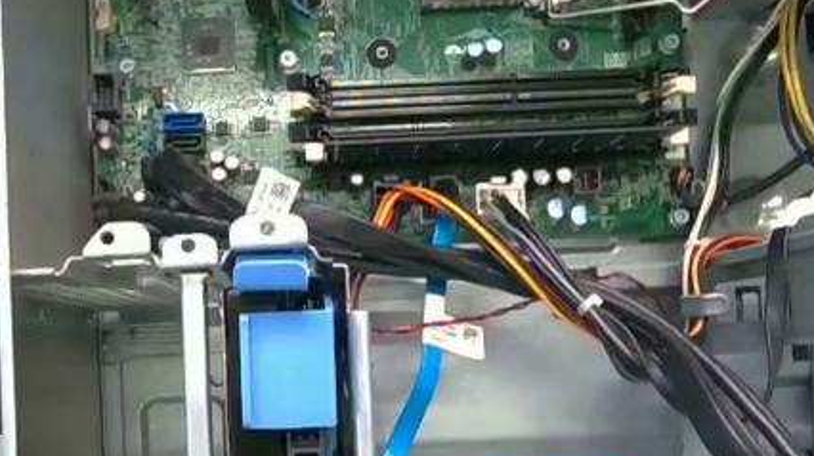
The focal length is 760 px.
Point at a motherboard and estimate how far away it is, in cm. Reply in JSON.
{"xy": [333, 27], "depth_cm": 31.4}
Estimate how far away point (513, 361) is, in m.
0.330
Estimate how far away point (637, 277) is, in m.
0.315
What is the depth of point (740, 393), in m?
0.230
